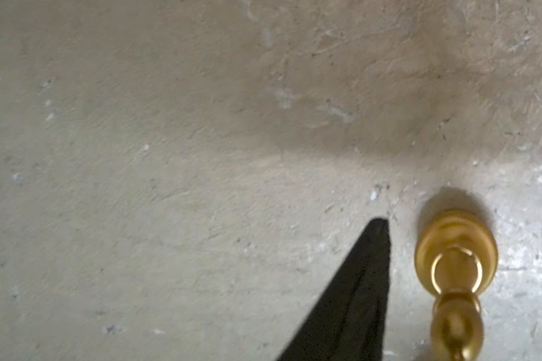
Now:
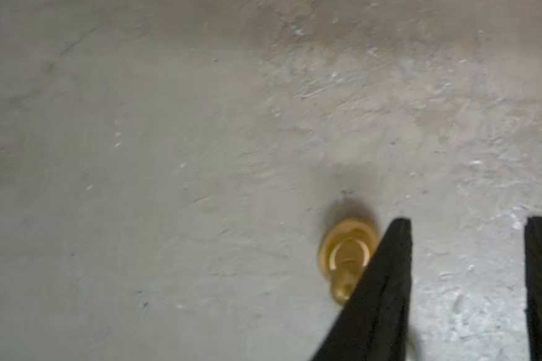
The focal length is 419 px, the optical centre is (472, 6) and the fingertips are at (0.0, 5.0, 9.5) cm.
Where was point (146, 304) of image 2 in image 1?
[112, 328]
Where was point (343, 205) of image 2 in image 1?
[377, 203]
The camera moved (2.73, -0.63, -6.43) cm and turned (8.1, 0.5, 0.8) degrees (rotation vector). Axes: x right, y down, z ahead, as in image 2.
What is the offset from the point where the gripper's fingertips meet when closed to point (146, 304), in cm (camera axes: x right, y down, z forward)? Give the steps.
In image 1: (112, 328)
Lens distortion: small
With the camera's turn undone = (112, 328) rotated by (-8.1, -0.5, -0.8) degrees = (62, 444)
Shift in y = 444 - 304 = 140 px
Pixels from centre = 444 - 6 = 438 px
Depth = (focal length * move down - pixels from centre * move ahead) / shift = (419 * (-0.63) - 438 * (-6.43)) / 140 = (-263.97 - (-2816.34)) / 140 = 2552.37 / 140 = 18.2 cm
Right of the camera ≈ -14.2 cm
Down from the camera ≈ 12.2 cm
From the fingertips = (right, down, depth) - fingertips = (-14.2, 12.2, 18.2) - (0.0, 5.0, 9.5) = (-14.2, 7.2, 8.7) cm
If I closed now, would that point be between the fingertips? no
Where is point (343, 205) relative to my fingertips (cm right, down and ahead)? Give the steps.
In image 1: (377, 203)
Lens distortion: small
With the camera's turn undone = (377, 203) rotated by (-8.1, -0.5, -0.8) degrees = (369, 283)
Shift in y = 283 - 205 = 78 px
Pixels from centre = 283 - 6 = 277 px
Depth = (focal length * move down - pixels from centre * move ahead) / shift = (419 * (-0.63) - 277 * (-6.43)) / 78 = (-263.97 - (-1781.11)) / 78 = 1517.14 / 78 = 19.5 cm
Right of the camera ≈ -6.0 cm
Down from the camera ≈ 8.7 cm
From the fingertips = (right, down, depth) - fingertips = (-6.0, 8.7, 19.5) - (0.0, 5.0, 9.5) = (-6.0, 3.7, 10.0) cm
If I closed now, would that point be between the fingertips? no
